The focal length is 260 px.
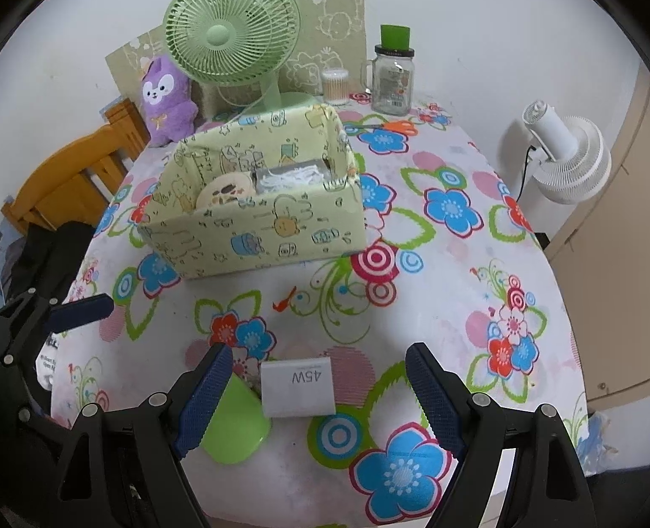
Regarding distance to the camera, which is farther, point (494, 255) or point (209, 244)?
point (494, 255)

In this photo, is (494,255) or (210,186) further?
(210,186)

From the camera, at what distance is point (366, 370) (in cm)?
20.6

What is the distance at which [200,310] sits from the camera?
247mm

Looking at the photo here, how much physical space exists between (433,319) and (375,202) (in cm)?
15.7

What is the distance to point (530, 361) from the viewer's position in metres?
0.188

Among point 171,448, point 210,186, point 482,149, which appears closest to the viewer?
point 171,448

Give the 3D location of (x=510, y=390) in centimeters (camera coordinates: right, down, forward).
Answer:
(17.7, 11.6, 17.8)

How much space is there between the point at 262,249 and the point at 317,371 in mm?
118

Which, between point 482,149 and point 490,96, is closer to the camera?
point 490,96

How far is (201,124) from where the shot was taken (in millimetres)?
501

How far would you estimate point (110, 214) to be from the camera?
36.4 cm

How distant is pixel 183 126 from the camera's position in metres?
0.442

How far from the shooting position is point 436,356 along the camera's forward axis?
0.206 meters

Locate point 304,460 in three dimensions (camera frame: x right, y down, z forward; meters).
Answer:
(-0.016, 0.159, 0.167)

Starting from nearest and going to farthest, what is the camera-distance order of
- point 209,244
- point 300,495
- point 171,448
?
point 171,448 → point 300,495 → point 209,244

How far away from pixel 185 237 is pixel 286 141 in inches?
6.78

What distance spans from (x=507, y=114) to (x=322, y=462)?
883mm

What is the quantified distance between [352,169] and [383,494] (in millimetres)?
265

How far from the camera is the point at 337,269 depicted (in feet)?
0.861

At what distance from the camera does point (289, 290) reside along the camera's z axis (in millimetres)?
253

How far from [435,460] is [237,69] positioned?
520mm

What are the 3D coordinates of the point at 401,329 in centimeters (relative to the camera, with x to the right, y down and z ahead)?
(7.0, 5.9, 22.3)
